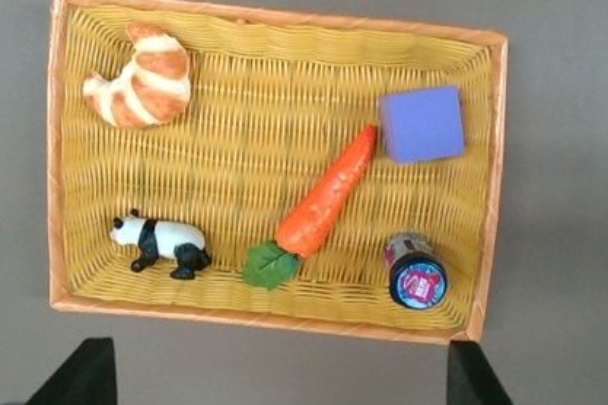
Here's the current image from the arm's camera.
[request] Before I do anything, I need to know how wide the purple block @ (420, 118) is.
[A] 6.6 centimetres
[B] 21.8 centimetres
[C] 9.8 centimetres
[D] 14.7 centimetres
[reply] [A] 6.6 centimetres
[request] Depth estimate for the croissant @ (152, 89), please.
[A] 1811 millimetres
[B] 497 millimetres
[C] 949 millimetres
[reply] [B] 497 millimetres
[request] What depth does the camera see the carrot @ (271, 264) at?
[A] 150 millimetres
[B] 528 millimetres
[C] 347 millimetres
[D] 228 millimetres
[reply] [B] 528 millimetres
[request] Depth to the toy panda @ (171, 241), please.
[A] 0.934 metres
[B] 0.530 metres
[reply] [B] 0.530 metres
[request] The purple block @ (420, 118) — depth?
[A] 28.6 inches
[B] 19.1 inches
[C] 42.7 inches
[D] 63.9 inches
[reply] [B] 19.1 inches
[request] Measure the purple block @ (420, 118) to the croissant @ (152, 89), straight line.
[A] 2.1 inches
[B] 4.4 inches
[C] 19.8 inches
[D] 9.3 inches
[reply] [D] 9.3 inches
